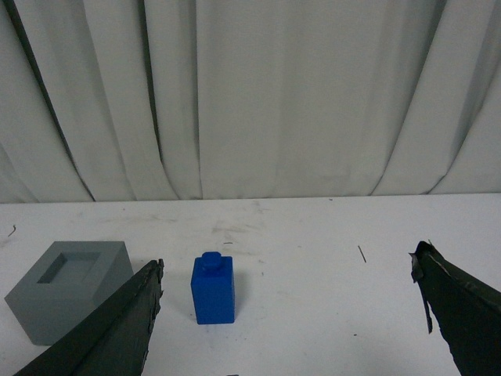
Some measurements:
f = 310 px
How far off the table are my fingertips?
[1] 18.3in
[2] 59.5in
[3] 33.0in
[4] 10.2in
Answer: [4]
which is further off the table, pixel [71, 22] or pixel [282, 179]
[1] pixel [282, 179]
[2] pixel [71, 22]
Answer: [2]
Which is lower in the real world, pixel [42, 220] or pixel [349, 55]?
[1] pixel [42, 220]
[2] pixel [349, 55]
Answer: [1]
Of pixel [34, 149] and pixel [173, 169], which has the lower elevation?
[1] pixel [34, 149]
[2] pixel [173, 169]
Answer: [2]
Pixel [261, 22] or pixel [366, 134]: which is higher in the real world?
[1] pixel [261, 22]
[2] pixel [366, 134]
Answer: [1]
